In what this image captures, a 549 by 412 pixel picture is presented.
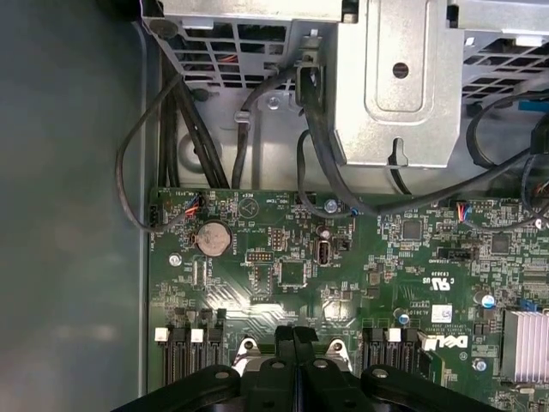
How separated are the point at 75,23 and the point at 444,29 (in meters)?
0.139

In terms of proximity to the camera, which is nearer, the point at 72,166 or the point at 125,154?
the point at 72,166

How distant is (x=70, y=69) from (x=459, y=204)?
0.204m

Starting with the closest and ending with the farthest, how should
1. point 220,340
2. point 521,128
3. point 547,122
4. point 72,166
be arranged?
point 72,166
point 547,122
point 220,340
point 521,128

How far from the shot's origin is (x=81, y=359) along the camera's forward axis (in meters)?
0.138

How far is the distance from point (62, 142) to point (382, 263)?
0.182 meters

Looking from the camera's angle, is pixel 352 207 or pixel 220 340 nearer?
pixel 352 207

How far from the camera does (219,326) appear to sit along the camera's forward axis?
0.702 ft

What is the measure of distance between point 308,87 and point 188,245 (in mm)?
121

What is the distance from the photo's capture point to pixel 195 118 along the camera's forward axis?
214mm

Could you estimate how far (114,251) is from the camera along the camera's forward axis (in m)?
0.167

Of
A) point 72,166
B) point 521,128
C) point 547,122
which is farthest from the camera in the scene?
point 521,128

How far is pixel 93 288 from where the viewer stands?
146 mm

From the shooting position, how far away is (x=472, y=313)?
219 mm

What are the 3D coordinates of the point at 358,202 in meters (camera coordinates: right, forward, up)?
(0.043, 0.171, 0.004)

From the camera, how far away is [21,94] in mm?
97

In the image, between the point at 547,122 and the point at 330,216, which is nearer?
the point at 547,122

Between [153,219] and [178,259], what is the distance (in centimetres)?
3.0

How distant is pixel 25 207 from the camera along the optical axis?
0.328ft

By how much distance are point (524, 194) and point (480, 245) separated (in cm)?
4.0

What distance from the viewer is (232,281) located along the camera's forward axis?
0.700ft

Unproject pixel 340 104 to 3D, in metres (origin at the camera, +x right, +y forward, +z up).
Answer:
(0.026, 0.128, 0.040)

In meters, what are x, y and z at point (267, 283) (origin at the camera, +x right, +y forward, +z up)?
(-0.004, 0.214, -0.046)
